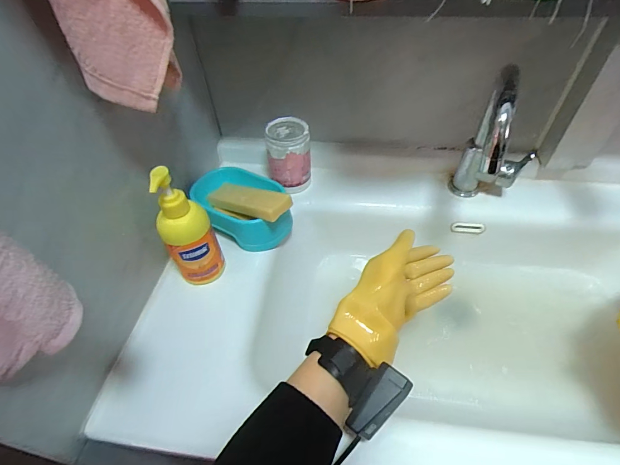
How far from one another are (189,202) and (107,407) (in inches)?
9.70

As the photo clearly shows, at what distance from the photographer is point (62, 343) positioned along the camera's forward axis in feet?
0.772

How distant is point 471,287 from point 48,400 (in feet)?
1.918

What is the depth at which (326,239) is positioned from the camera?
0.643 metres

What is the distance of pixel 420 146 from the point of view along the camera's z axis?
0.629m

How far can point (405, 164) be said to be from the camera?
63.7cm

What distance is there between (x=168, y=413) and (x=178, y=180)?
1.047 feet

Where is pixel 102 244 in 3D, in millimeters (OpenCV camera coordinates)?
(-224, 13, 380)

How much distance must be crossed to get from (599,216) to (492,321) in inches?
9.88

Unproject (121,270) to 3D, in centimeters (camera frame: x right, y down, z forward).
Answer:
(-22.3, 4.5, 41.6)

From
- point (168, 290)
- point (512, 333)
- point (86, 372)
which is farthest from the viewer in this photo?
point (512, 333)

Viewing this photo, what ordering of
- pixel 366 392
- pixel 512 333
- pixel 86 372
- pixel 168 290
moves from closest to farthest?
pixel 366 392
pixel 86 372
pixel 168 290
pixel 512 333

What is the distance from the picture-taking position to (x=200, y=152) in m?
0.585

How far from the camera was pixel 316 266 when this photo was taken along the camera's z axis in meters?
0.636

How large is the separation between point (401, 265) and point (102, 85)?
344 mm

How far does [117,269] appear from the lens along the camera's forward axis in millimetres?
410

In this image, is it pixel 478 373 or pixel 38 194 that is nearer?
pixel 38 194

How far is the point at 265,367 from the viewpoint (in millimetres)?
558

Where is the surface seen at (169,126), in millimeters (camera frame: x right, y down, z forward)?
(-195, -147, 485)

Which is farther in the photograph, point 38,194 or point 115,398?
point 115,398

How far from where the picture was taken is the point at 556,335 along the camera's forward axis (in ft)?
1.765

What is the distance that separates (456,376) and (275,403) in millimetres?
313

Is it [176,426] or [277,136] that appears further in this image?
[277,136]
